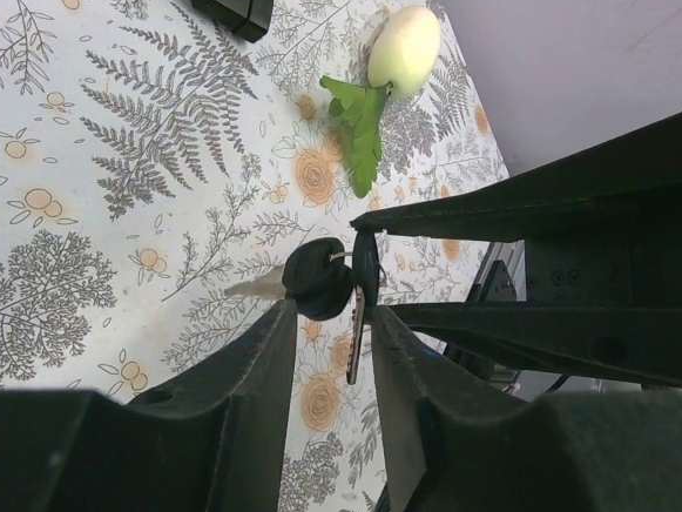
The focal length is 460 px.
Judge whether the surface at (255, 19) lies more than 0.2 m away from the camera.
yep
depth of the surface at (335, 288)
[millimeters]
162 mm
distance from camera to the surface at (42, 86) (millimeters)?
222 mm
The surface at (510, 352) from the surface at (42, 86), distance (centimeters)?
24.8 cm
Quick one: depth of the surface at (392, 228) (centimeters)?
16.8 cm
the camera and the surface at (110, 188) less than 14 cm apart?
nope
